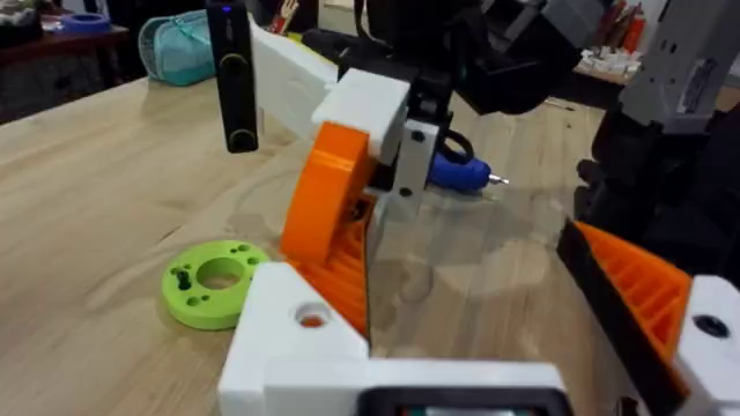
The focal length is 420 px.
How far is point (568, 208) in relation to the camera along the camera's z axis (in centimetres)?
53.9

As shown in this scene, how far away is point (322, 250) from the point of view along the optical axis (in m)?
0.110

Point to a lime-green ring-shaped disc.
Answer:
[217,281]

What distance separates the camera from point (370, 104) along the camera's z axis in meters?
0.158

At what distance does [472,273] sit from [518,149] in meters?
0.333

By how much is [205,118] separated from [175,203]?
21.6 cm

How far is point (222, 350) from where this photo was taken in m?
0.312

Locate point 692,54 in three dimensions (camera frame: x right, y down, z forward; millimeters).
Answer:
(266, -129, 345)

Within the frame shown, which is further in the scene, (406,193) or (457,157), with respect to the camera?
(457,157)

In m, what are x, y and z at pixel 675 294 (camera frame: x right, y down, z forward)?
(0.074, 0.020, 0.101)

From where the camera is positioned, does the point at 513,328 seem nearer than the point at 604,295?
No

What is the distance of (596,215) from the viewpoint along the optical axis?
44.5 cm

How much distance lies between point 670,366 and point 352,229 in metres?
0.083

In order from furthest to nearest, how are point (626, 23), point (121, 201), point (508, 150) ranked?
point (626, 23), point (508, 150), point (121, 201)

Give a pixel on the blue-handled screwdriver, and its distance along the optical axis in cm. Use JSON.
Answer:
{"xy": [464, 173], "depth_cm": 51.4}

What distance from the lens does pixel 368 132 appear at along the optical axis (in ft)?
0.463

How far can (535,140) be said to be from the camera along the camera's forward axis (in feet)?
2.322

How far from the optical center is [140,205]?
17.06 inches

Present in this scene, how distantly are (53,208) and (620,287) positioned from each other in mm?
480
